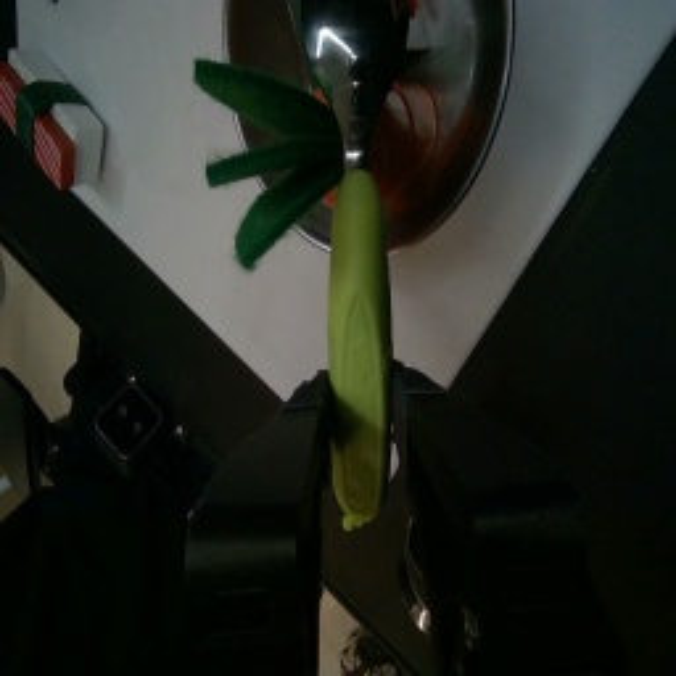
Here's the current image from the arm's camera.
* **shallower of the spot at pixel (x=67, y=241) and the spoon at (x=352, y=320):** spoon at (x=352, y=320)
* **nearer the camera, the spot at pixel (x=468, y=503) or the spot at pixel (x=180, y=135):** spot at pixel (x=468, y=503)
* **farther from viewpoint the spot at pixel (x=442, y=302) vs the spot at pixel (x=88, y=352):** spot at pixel (x=88, y=352)
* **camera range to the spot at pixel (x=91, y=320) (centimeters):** 38
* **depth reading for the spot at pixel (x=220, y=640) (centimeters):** 7
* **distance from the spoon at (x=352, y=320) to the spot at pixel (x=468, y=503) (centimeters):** 5
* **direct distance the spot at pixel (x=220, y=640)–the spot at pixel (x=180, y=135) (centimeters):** 25
